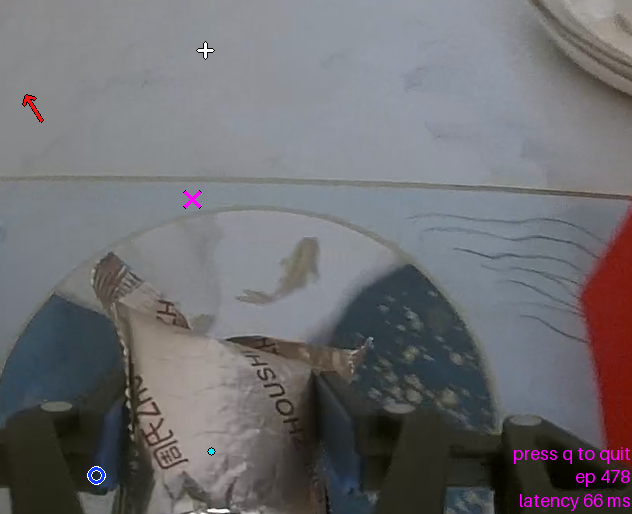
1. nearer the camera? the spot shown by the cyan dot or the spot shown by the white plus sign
The spot shown by the cyan dot
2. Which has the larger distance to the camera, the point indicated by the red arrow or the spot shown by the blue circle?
The point indicated by the red arrow
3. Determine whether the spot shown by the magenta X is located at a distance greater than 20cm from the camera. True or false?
True
